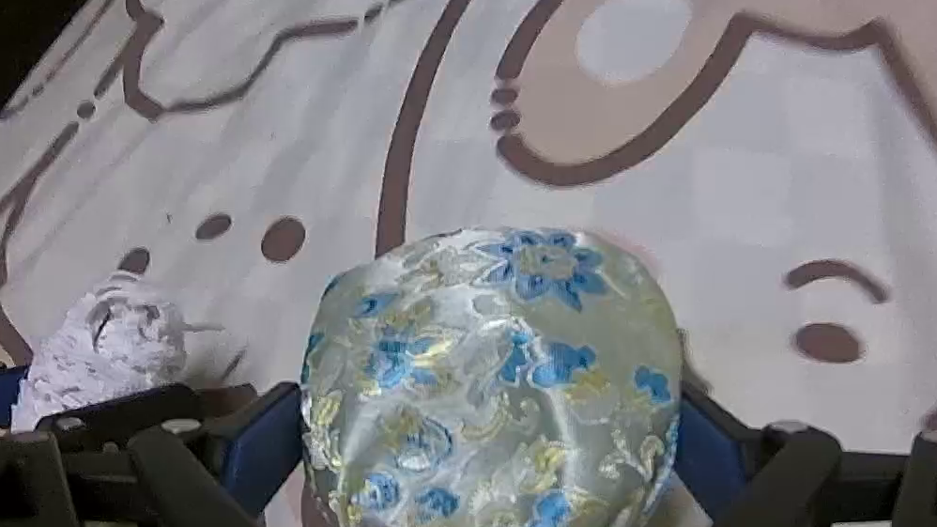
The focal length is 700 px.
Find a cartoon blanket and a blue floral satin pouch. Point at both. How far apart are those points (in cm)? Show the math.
Cartoon blanket: at (832, 54), depth ~ 26.2 cm
Blue floral satin pouch: at (493, 380), depth ~ 11.3 cm
Offset in the image plane ~ 17.1 cm
Depth offset = 26.2 - 11.3 = 14.9 cm
Straight-line distance = sqrt(offset in the image plane**2 + depth offset**2) = sqrt(17.1**2 + 14.9**2) = 22.7 cm
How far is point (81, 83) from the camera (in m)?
0.393
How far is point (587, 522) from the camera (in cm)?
9.8
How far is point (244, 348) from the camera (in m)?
0.257
